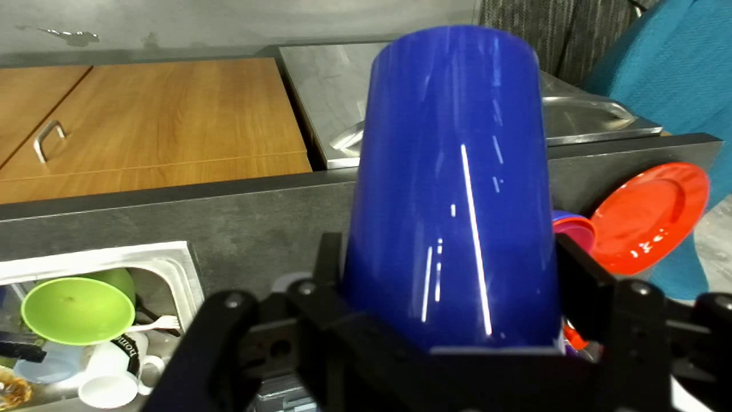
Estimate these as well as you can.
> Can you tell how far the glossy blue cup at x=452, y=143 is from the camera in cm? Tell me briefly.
About 13.1 centimeters.
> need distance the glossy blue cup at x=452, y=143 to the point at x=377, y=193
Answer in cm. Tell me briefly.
Roughly 2.9 centimeters.
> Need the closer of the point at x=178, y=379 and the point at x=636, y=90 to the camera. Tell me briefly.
I'd say the point at x=178, y=379.
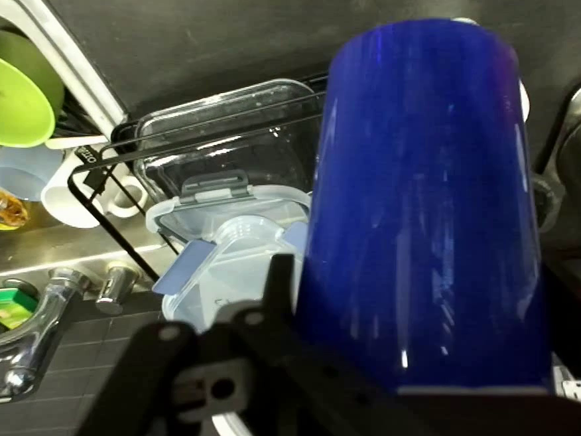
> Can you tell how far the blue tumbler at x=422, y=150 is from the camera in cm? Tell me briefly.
About 13.0 centimeters.
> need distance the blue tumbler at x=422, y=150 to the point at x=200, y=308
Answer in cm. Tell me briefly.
Roughly 39.5 centimeters.
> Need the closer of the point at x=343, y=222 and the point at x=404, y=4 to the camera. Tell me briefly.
I'd say the point at x=343, y=222.
